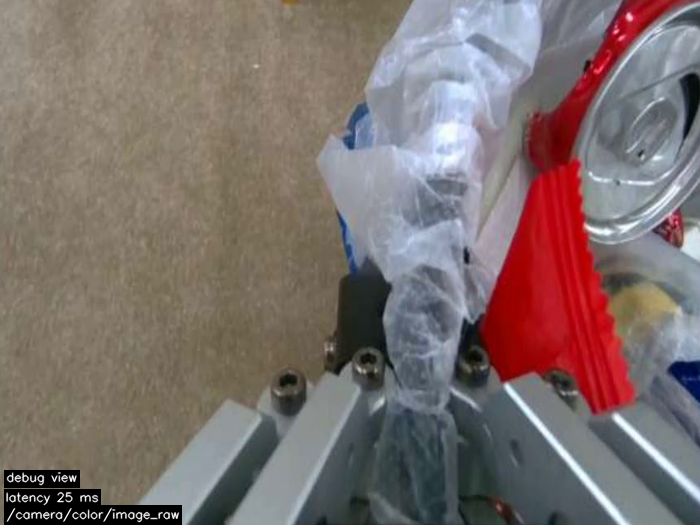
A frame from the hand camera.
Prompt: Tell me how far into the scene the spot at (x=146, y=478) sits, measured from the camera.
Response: Around 365 mm.

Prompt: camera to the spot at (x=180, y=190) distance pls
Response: Around 461 mm.

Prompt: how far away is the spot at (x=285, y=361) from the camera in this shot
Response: Around 419 mm.

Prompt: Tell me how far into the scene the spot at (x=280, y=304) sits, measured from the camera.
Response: Around 438 mm.

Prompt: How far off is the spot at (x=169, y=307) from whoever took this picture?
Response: Around 415 mm.

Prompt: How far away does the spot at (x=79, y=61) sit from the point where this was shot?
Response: Around 494 mm.

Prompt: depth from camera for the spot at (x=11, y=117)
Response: Around 454 mm.

